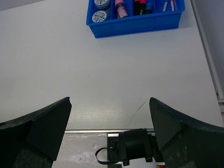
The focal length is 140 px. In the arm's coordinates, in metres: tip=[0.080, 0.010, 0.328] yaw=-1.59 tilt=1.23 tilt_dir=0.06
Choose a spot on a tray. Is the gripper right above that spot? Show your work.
Tray: pixel (136, 26)
Spot straight below the gripper: (137, 122)
Error right in the image ≈ 0.019 m
Error up in the image ≈ 0.346 m
Image right, in the arm's axes = (cos(yaw), sin(yaw)) = (cos(-1.59), sin(-1.59)) = (-0.019, -1.000)
Image up, in the arm's axes = (-sin(yaw), cos(yaw)) = (1.000, -0.019)
Move = error right × image right + error up × image up = 0.019 × (-0.019, -1.000) + 0.346 × (1.000, -0.019) = (0.346, -0.026) m
Target = tip + move = (0.080, 0.010) + (0.346, -0.026) = (0.426, -0.016) m
Length of the move = √(0.346² + (-0.026)²) = 0.347 m
Lined up (within 0.02 m)? 0.347 ≥ 0.02, so no
